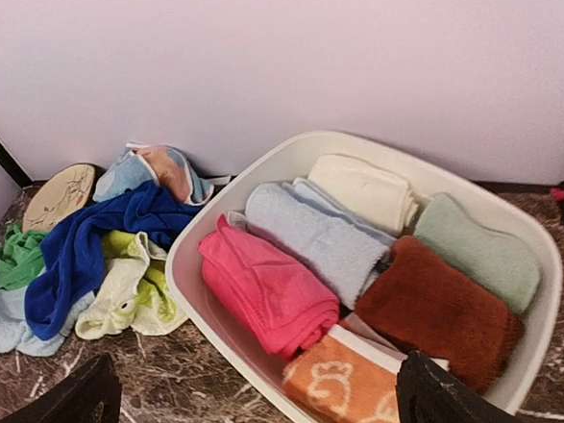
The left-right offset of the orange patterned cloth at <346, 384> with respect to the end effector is 6.8 cm right.
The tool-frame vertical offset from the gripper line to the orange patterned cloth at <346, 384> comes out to 12.9 cm down.
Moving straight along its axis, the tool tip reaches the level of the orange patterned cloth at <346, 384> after 8.1 cm.
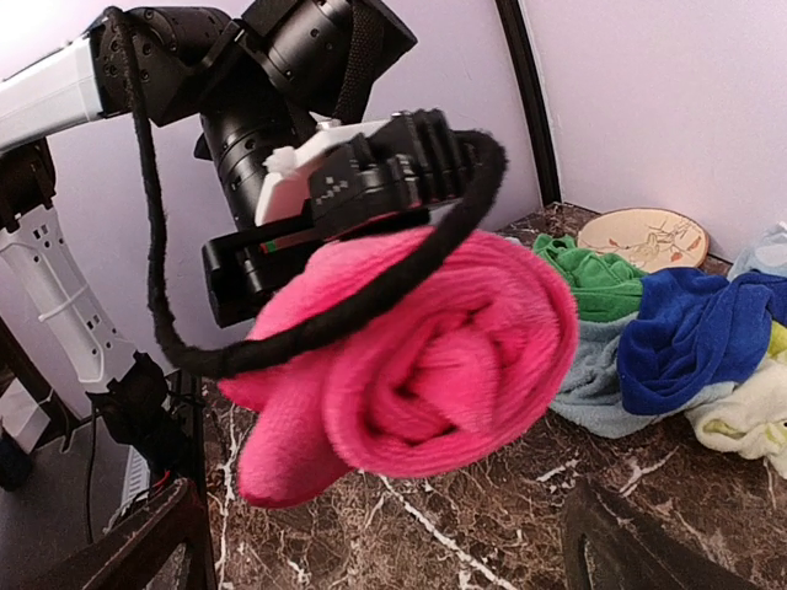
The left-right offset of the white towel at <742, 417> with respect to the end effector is 29.4 cm right.
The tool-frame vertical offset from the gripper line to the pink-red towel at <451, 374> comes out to 3.3 cm up.
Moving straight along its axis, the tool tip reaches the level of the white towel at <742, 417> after 12.0 cm.
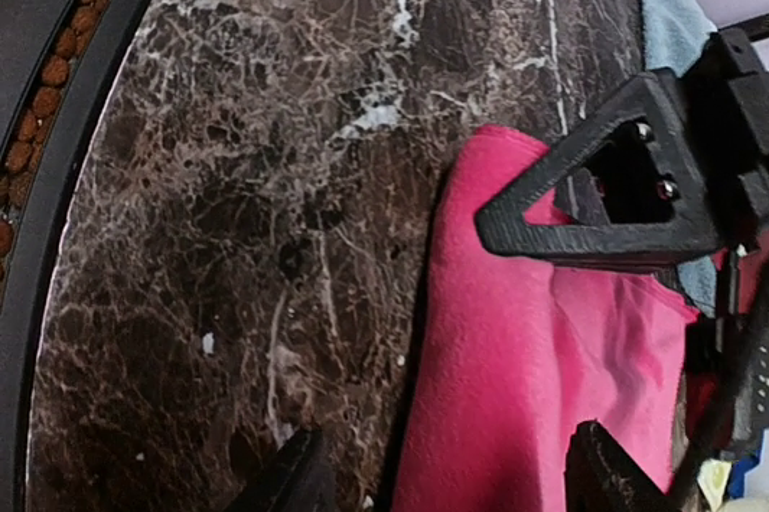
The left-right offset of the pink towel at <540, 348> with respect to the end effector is 2.8 cm right.
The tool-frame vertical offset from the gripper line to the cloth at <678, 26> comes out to 5.6 cm up.
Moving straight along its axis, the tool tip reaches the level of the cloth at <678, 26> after 35.9 cm.
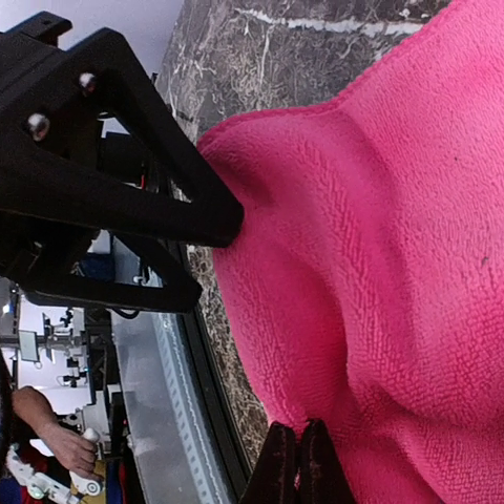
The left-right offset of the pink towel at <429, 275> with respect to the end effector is 3.1 cm right.
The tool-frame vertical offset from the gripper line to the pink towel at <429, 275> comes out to 4.8 cm up.
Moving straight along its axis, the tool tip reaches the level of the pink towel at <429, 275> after 0.8 cm.
